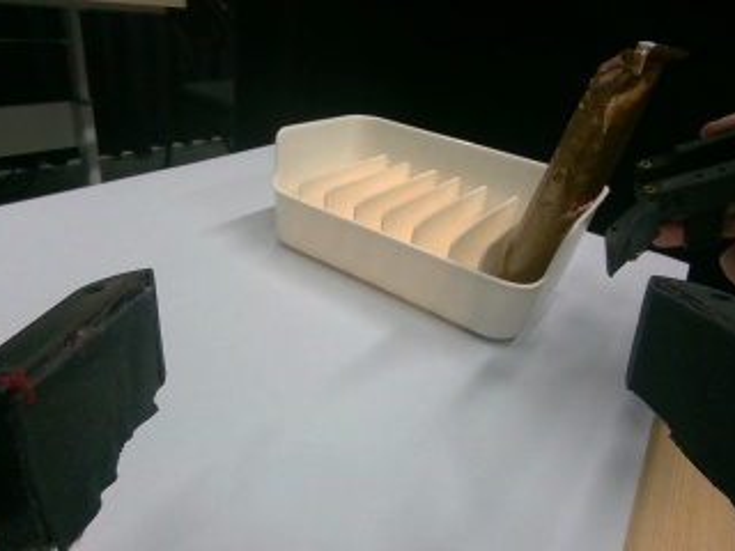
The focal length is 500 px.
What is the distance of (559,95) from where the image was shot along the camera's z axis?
0.84 meters

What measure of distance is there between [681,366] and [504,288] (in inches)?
9.10

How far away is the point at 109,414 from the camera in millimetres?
71

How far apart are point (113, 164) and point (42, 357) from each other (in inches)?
103.23

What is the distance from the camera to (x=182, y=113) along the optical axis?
8.427 ft

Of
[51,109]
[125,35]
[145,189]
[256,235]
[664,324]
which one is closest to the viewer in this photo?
[664,324]

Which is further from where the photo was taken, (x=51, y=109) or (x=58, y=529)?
(x=51, y=109)

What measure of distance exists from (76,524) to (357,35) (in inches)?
48.80

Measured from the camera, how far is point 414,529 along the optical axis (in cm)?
21.3

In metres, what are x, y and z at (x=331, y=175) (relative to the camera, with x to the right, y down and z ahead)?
(-0.029, -0.081, 0.403)

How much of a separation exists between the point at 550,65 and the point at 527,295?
2.197ft

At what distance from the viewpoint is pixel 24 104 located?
5.348 ft

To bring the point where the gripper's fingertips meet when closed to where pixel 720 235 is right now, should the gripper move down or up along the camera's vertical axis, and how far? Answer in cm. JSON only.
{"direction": "up", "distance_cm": 3.0}

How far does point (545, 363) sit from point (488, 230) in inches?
4.01

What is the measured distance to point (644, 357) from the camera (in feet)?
0.30

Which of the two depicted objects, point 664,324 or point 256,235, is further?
point 256,235

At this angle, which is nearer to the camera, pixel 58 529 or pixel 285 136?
pixel 58 529

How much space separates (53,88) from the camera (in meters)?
1.68

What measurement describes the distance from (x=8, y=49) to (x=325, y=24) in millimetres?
1083

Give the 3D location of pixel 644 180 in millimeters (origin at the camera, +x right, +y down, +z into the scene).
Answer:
(149, -51, 273)

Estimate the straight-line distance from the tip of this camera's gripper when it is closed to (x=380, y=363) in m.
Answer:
0.20

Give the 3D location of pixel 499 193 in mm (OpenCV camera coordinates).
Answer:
(111, -69, 427)

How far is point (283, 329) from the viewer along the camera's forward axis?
1.050 ft

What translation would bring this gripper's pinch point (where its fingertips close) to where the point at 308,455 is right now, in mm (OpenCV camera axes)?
(-34, 79, 123)

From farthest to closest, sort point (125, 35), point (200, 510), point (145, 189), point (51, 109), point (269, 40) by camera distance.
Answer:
point (125, 35) → point (51, 109) → point (269, 40) → point (145, 189) → point (200, 510)

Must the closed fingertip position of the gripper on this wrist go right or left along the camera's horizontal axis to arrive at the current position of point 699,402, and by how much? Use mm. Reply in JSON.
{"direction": "right", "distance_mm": 46}

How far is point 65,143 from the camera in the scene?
5.518ft
